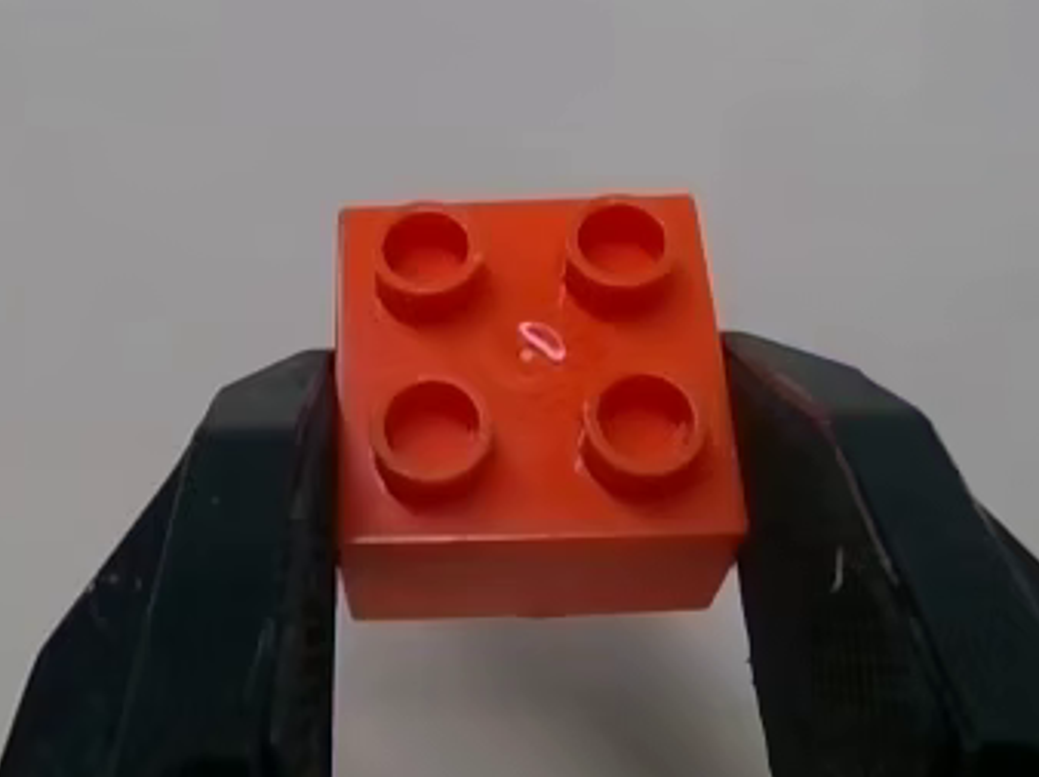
Query: Edge to edge, how wide is the small orange brick? Reply in plain English.
Result: 2.8 centimetres, roughly.
